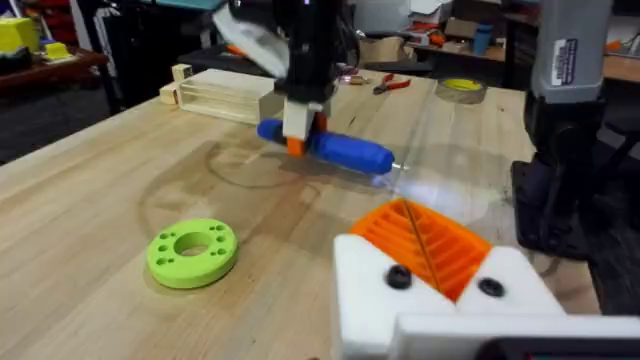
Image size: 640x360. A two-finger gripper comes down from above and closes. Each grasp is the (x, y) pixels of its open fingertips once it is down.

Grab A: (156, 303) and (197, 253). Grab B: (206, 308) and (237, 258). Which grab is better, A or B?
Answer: A

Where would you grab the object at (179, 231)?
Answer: [[169, 303], [200, 252]]

